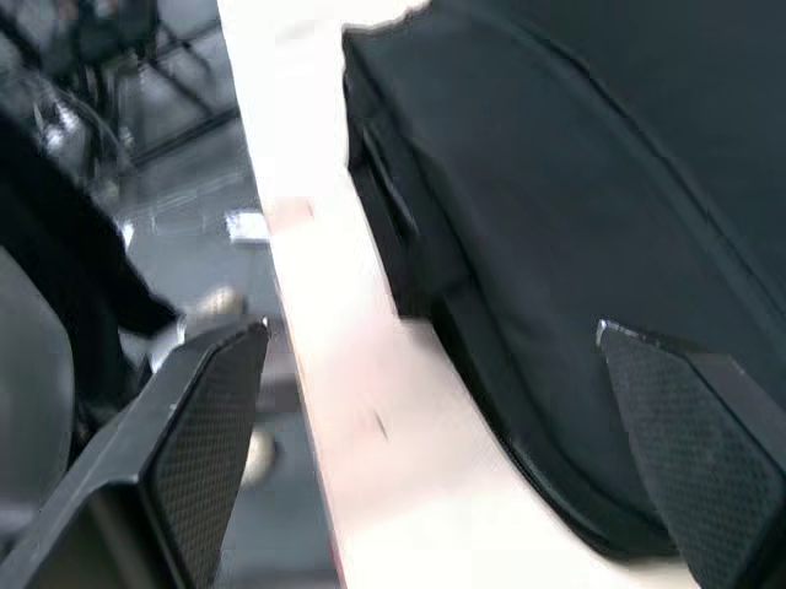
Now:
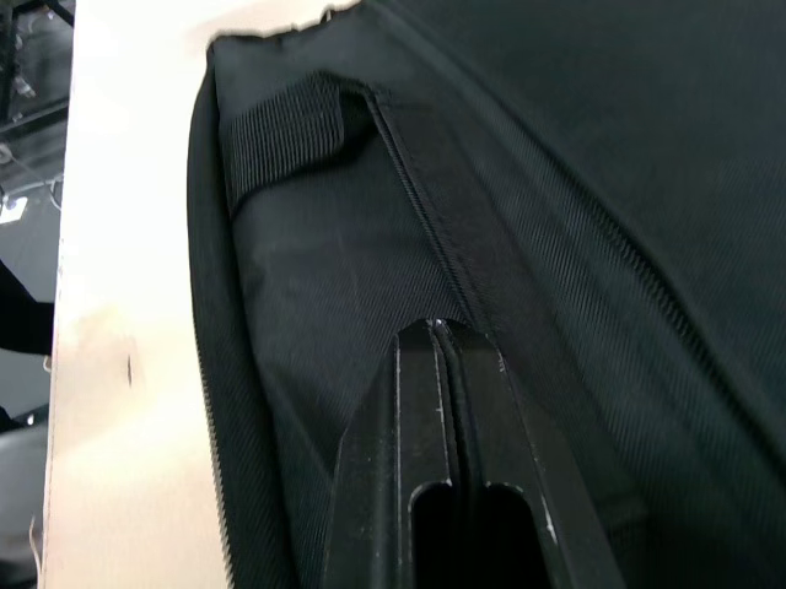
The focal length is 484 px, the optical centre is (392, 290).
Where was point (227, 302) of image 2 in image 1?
[385, 124]
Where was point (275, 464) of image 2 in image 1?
[420, 167]
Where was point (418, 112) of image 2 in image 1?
[473, 28]
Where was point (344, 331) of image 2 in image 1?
[446, 116]
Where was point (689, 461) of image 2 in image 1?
[596, 118]
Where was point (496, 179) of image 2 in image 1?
[514, 47]
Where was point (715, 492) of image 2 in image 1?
[606, 126]
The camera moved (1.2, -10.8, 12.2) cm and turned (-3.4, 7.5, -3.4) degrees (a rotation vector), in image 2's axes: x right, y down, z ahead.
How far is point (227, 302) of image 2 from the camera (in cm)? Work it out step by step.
In image 1: (385, 124)
Lens distortion: small
With the camera's turn undone = (385, 124) rotated by (3.4, -7.5, 3.4) degrees = (331, 87)
Disparity in y = 87 − 302 = -215 px
Pixels from centre = 87 − 290 = -203 px
Depth = (focal length × move down − pixels from centre × move ahead) ÷ disparity = (484 × (-10.8) − (-203) × 12.2) ÷ (-215) = (-5227.2 − (-2476.6)) ÷ (-215) = -2750.6 ÷ (-215) = 12.8 cm
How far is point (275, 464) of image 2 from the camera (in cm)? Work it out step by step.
In image 1: (420, 167)
Lens distortion: small
With the camera's turn undone = (420, 167) rotated by (3.4, -7.5, 3.4) degrees = (365, 136)
Disparity in y = 136 − 464 = -328 px
Pixels from centre = 136 − 290 = -154 px
Depth = (focal length × move down − pixels from centre × move ahead) ÷ disparity = (484 × (-10.8) − (-154) × 12.2) ÷ (-328) = (-5227.2 − (-1878.8)) ÷ (-328) = -3348.4 ÷ (-328) = 10.2 cm
